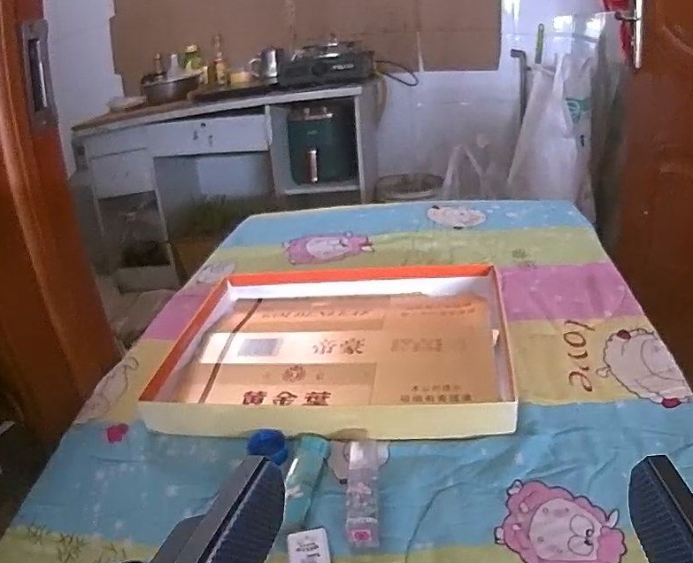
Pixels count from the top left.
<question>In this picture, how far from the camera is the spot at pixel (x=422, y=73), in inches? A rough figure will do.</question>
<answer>86 inches.</answer>
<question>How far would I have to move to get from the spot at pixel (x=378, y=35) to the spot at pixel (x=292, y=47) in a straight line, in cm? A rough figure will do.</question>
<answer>38 centimeters.</answer>
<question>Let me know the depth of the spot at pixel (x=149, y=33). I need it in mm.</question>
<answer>2310 millimeters.</answer>
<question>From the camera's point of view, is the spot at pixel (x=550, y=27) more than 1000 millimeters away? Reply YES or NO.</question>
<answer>YES.</answer>
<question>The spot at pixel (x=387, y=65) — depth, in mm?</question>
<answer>2181 millimeters.</answer>
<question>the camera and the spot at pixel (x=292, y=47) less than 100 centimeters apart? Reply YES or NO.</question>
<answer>NO.</answer>
